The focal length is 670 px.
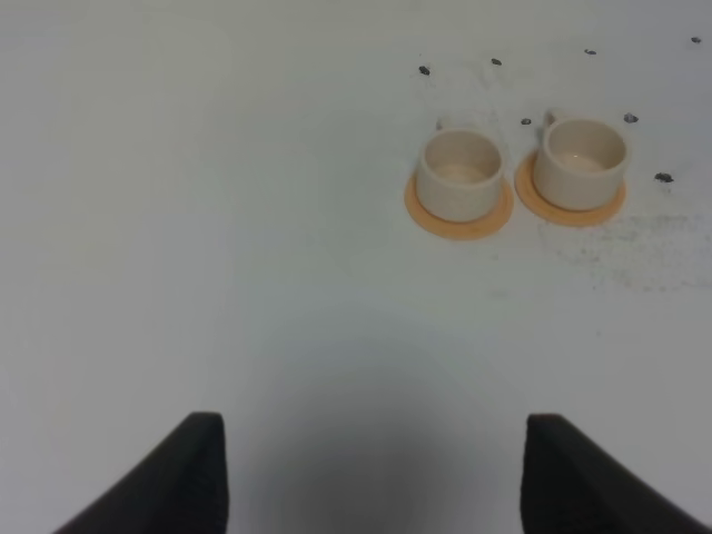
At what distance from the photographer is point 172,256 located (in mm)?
430

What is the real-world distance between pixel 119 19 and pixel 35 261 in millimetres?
262

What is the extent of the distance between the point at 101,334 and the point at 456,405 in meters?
0.208

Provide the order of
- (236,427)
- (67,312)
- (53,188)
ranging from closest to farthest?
1. (236,427)
2. (67,312)
3. (53,188)

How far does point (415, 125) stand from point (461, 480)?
10.61 inches

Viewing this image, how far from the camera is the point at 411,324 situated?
401mm

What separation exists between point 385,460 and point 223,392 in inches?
3.82

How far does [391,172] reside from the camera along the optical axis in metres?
0.477

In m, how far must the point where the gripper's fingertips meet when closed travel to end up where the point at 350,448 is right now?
0.240

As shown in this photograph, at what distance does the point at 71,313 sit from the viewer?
40.4 centimetres

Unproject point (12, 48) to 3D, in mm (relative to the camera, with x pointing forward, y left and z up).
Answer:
(560, 287, 184)

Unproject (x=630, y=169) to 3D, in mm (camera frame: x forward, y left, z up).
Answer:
(477, -188, 71)

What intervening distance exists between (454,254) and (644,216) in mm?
132

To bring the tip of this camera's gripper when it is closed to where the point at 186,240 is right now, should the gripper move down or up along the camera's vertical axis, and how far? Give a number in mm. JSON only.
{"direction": "up", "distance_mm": 50}

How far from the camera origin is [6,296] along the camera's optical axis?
41.1 centimetres

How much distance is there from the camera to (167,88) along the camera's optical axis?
0.529 m

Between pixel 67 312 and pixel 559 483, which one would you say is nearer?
pixel 559 483

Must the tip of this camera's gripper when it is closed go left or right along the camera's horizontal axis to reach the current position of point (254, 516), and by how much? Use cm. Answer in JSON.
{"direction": "left", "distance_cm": 5.6}

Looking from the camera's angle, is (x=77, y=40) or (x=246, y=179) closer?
(x=246, y=179)

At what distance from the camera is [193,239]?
0.439m

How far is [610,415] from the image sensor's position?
36.6 centimetres

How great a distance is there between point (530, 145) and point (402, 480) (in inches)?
10.55

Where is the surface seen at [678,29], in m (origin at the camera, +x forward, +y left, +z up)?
(0.576, -0.267, 0.205)

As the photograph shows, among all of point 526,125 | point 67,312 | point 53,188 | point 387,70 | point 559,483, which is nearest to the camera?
point 559,483

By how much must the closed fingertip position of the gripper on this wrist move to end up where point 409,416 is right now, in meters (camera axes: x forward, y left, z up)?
(0.242, -0.023, -0.049)

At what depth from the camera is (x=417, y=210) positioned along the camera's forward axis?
44.9 cm

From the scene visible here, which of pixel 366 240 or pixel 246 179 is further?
pixel 246 179
